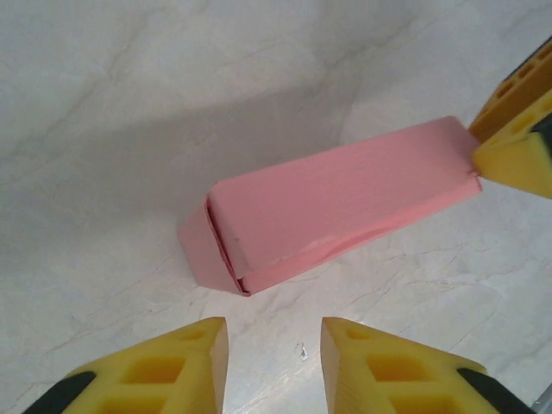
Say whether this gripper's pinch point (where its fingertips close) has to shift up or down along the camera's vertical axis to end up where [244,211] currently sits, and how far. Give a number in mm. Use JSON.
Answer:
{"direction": "up", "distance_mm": 34}

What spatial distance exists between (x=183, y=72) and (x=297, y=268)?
0.180 meters

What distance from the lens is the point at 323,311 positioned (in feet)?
0.827

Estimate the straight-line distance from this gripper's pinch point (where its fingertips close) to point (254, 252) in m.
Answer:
0.036

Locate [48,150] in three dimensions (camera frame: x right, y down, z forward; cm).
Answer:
(-13.6, -3.5, 20.5)

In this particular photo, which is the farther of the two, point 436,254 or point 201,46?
point 436,254

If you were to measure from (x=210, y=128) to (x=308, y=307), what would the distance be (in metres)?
0.148

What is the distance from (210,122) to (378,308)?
0.194 m

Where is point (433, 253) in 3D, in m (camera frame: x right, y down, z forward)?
(0.144, 0.040, 0.299)

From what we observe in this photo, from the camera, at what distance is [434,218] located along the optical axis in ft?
1.004

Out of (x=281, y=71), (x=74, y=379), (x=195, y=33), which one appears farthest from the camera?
(x=281, y=71)

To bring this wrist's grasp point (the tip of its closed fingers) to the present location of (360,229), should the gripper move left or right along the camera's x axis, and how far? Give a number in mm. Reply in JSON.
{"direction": "right", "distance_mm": 36}

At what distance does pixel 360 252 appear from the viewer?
0.890 feet

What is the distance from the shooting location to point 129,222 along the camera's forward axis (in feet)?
0.704

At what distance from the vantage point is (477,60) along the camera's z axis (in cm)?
36.7

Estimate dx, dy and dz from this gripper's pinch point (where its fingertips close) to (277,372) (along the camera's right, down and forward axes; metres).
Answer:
(0.004, 0.078, 0.139)

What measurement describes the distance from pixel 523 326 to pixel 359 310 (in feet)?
0.621

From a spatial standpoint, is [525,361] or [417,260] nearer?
[417,260]

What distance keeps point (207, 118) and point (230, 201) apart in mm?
136

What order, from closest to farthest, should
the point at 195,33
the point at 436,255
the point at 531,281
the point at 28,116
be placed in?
the point at 28,116 < the point at 195,33 < the point at 436,255 < the point at 531,281

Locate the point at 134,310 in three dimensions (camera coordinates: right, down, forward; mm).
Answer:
(-84, 63, 207)

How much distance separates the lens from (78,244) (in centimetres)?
20.2

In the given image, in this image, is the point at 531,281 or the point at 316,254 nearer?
the point at 316,254

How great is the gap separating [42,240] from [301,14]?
264 millimetres

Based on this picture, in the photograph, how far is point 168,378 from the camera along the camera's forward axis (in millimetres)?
72

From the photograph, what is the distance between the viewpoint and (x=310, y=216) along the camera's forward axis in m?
0.136

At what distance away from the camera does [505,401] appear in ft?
0.178
